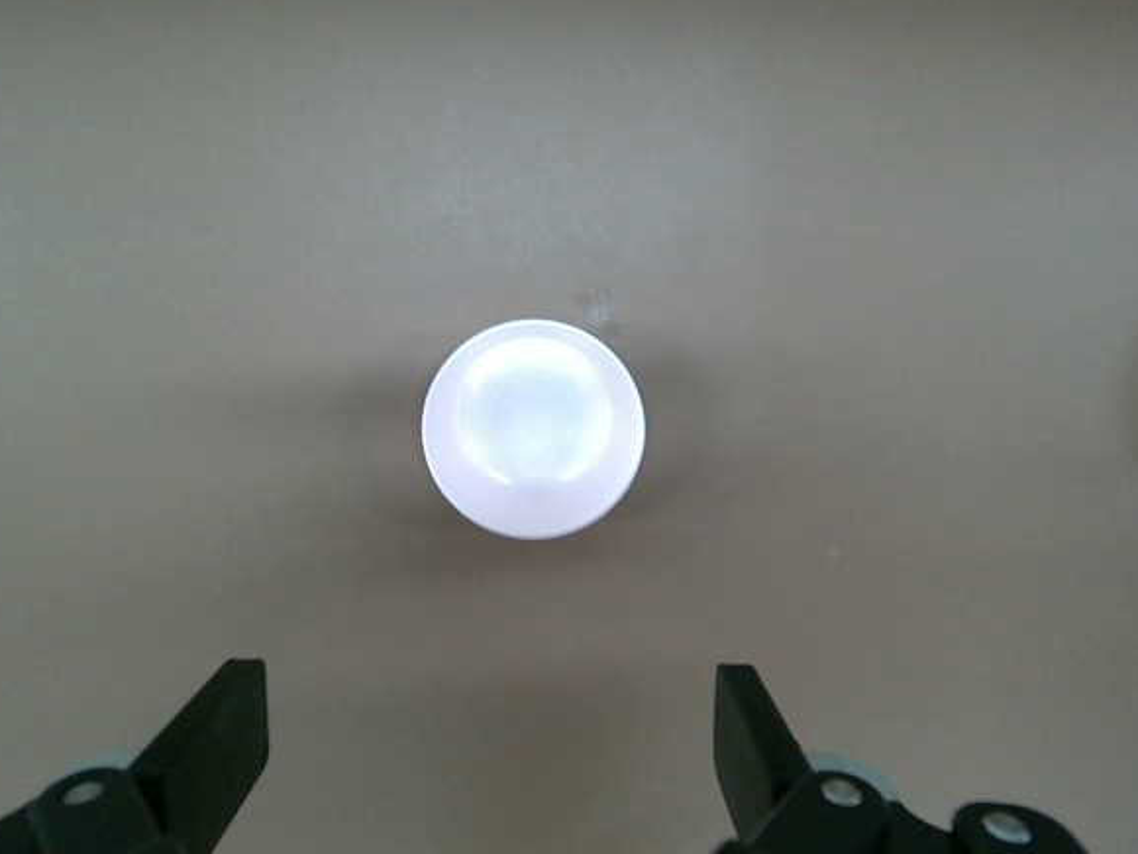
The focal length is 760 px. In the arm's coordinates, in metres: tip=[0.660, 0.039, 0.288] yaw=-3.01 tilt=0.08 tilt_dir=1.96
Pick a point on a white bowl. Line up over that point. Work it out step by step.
White bowl: at (532, 413)
Where the gripper would land: (514, 413)
Error right in the image ≈ 0.011 m
Error up in the image ≈ 0.000 m
Image right, in the arm's axes = (cos(yaw), sin(yaw)) = (cos(-3.01), sin(-3.01)) = (-0.991, -0.131)
Image up, in the arm's axes = (-sin(yaw), cos(yaw)) = (0.131, -0.991)
Move = error right × image right + error up × image up = 0.011 × (-0.991, -0.131) + 0.000 × (0.131, -0.991) = (-0.011, -0.001) m
Target = tip + move = (0.660, 0.039) + (-0.011, -0.001) = (0.649, 0.038) m
Length of the move = √((-0.011)² + (-0.001)²) = 0.011 m
Lined up to begin with (within 0.02 m)? 0.011 < 0.02, so yes
